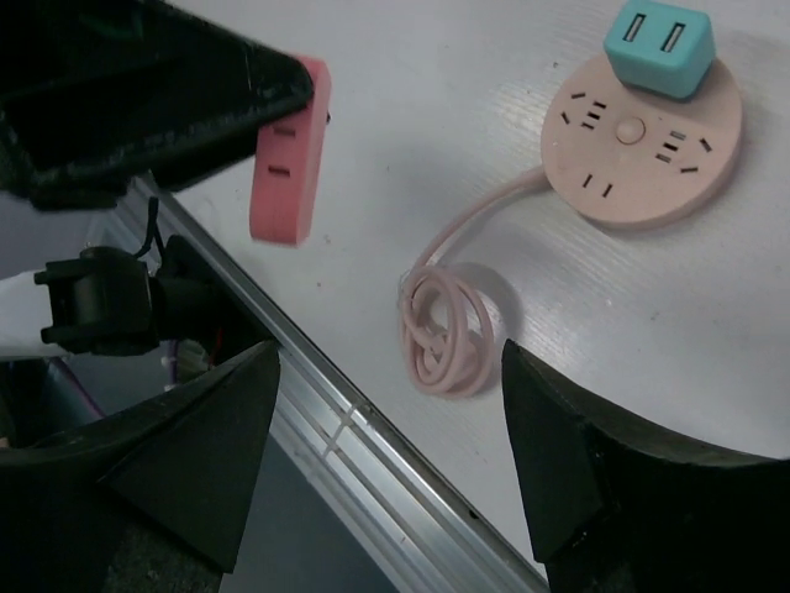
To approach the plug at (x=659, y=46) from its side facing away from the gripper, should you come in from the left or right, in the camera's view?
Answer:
right
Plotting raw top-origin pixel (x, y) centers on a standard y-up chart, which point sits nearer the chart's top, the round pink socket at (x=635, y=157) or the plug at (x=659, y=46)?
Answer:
the round pink socket
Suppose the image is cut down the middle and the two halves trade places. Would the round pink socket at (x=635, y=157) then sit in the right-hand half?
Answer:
no
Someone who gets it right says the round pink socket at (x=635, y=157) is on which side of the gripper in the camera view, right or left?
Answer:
right
